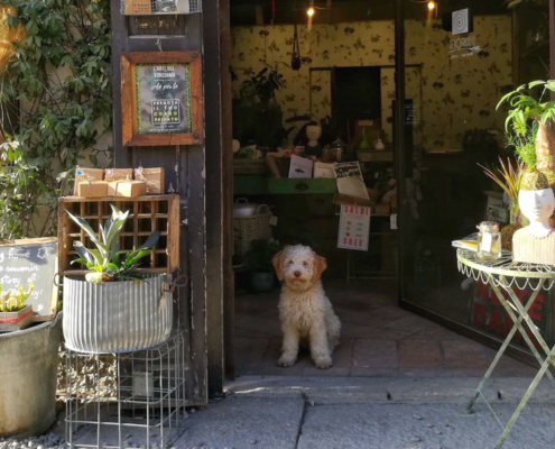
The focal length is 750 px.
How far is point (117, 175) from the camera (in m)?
3.861
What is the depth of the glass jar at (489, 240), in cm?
345.9
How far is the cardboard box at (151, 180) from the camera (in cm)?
388.5
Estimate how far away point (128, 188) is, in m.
3.693
